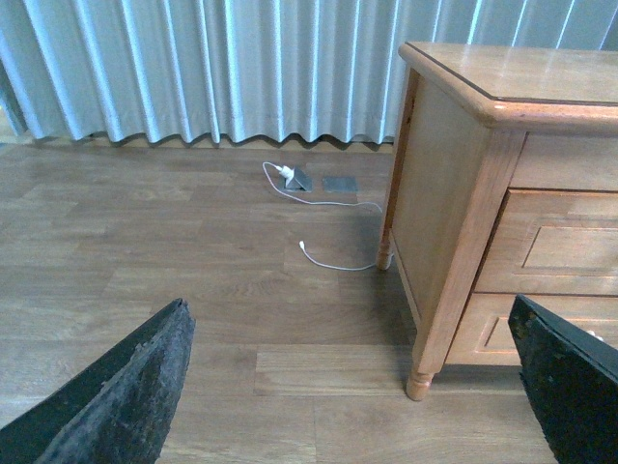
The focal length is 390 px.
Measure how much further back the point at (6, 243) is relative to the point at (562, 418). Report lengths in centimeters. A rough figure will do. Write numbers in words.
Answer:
ninety-six centimetres
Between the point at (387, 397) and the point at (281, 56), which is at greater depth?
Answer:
the point at (281, 56)
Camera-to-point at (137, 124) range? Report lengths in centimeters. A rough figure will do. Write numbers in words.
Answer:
one hundred sixty-three centimetres
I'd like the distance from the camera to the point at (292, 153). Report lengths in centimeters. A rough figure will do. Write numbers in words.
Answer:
one hundred sixty-seven centimetres
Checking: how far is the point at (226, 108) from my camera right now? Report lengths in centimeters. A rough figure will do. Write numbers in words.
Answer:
one hundred sixty centimetres
